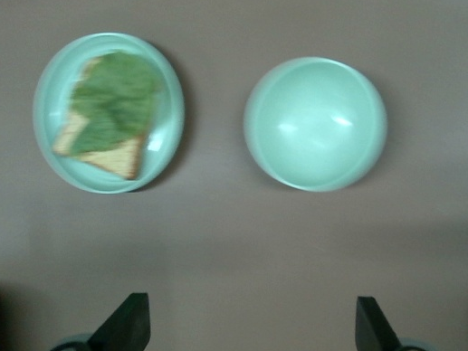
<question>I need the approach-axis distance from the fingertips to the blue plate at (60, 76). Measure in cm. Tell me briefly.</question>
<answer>30.2 centimetres ahead.</answer>
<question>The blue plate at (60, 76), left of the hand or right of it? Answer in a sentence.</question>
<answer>I'm going with left.</answer>
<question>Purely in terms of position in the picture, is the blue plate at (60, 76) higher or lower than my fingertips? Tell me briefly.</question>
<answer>The blue plate at (60, 76) is higher in the picture.</answer>
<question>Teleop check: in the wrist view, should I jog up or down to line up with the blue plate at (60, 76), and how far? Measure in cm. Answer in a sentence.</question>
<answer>Move 17.3 centimetres up.</answer>
